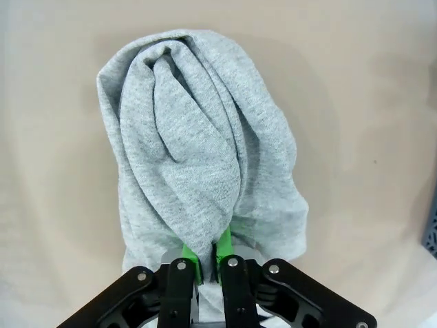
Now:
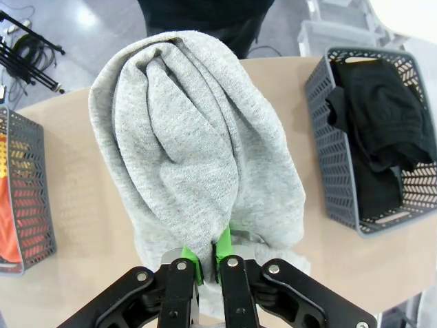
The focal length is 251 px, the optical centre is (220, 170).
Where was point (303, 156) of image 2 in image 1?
[429, 152]
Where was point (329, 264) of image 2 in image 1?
[396, 296]
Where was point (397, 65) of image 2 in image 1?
out of view
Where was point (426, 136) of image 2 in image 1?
out of view
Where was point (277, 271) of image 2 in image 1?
on the gripper
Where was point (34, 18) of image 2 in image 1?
out of view
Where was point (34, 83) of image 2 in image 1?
out of view
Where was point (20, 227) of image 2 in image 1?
out of view
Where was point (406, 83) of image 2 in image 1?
out of view
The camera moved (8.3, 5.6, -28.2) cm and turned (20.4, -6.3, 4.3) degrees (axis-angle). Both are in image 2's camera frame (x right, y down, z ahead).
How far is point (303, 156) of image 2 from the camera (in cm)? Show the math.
Match in image 1: (429, 152)
Lens distortion: too large to triangulate
Depth: about 45.1 cm
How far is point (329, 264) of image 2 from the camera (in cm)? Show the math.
Match in image 1: (396, 296)
Lens distortion: too large to triangulate
Depth: about 44.3 cm
